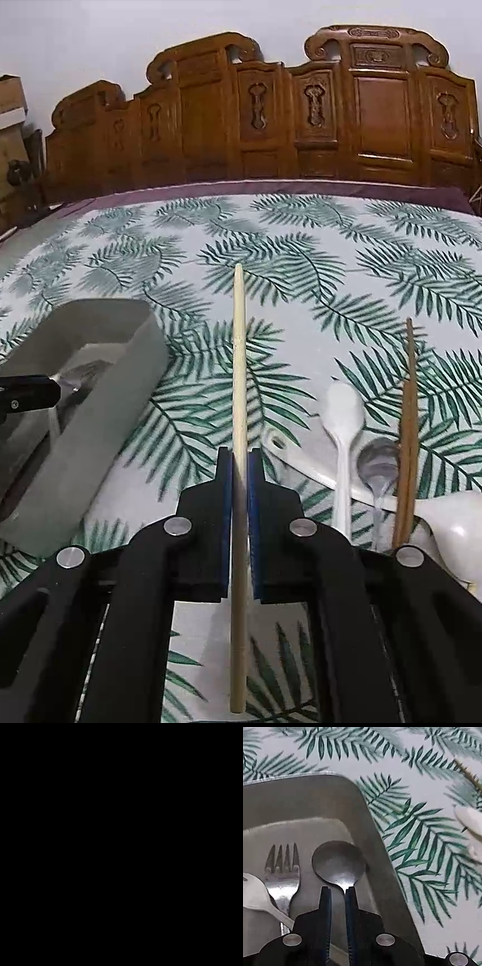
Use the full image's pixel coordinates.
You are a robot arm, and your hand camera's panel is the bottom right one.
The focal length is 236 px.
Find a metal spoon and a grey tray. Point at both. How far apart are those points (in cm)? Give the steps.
Metal spoon: at (339, 862), depth ≈ 19.4 cm
Grey tray: at (286, 790), depth ≈ 19.1 cm
Gap across the image ≈ 7.5 cm
Depth gap = 19.4 − 19.1 = 0.3 cm
Total distance = √(gap across the image² + depth gap²) = √(7.5² + 0.3²) = 7.5 cm
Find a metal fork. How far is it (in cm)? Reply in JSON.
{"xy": [283, 878], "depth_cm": 18.4}
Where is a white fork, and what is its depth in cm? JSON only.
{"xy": [247, 891], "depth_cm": 16.2}
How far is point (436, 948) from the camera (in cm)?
16.3
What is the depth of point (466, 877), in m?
0.204
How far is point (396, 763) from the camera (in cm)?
29.8
